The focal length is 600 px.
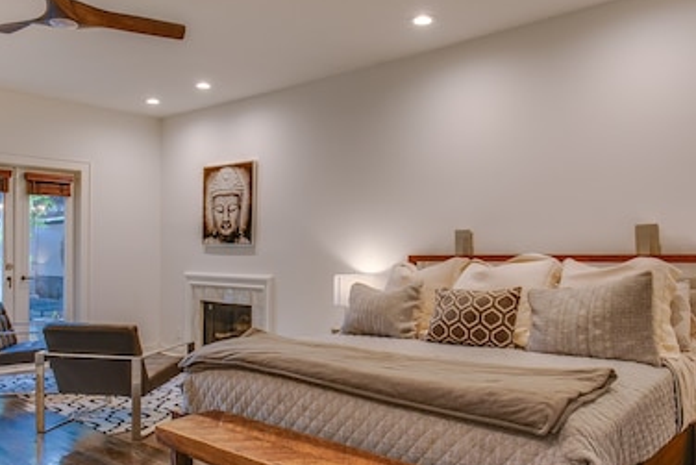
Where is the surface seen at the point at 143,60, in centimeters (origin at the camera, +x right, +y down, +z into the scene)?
(-167, -140, 497)

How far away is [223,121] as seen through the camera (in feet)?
20.9

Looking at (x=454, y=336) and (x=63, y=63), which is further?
(x=63, y=63)

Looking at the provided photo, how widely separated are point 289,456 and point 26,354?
3.55 meters

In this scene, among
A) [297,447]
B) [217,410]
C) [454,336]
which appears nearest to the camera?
[297,447]

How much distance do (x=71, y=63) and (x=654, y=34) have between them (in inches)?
172

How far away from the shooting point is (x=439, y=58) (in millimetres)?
4666

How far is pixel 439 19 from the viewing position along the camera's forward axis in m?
4.11

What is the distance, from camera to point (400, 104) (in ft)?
16.1

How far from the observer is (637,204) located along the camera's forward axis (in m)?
3.68

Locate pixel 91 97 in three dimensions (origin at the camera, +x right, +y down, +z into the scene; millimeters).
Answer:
(-2604, -1361, 6149)

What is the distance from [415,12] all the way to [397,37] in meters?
0.47

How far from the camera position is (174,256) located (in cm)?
688

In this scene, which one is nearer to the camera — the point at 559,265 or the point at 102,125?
the point at 559,265

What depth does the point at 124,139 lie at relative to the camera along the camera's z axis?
679 centimetres

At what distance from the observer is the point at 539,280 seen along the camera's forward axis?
11.6 ft

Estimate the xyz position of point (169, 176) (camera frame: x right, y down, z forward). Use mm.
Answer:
(-2071, -633, 6979)

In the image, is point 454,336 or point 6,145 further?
point 6,145

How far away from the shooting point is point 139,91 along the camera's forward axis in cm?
595

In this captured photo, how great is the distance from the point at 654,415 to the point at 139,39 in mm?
4084

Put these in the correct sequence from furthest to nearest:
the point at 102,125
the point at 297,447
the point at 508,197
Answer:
the point at 102,125
the point at 508,197
the point at 297,447

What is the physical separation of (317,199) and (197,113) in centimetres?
210

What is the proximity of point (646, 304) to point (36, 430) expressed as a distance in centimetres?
383
